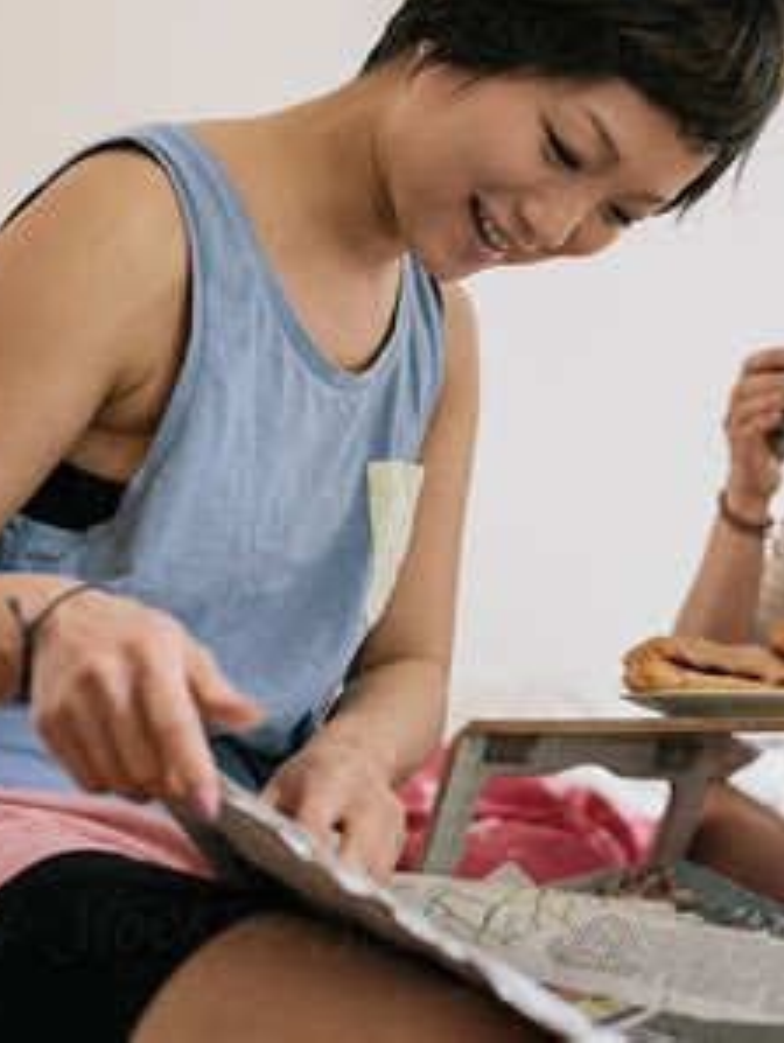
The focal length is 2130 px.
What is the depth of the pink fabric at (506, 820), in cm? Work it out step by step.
Endpoints: (405, 812), (646, 839)
True size ≈ 22.7 cm
Apparent size = √((646 - 405)² + (839 - 812)²) = 243 px
Depth = focal length · true size / apparent size = 2130 · 22.7 / 243 = 199.0 cm
